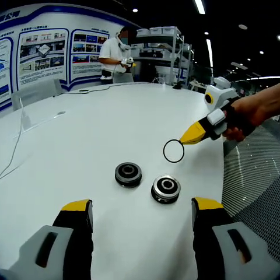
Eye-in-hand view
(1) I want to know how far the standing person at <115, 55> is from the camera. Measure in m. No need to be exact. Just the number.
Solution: 1.26
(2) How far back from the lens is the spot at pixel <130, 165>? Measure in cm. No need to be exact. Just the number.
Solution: 19
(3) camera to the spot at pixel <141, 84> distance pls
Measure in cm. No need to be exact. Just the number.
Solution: 136
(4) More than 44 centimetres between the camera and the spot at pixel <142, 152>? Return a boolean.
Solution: false
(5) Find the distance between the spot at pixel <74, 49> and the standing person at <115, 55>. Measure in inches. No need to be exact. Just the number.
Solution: 43
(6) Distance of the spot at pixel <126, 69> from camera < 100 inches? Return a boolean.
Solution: true
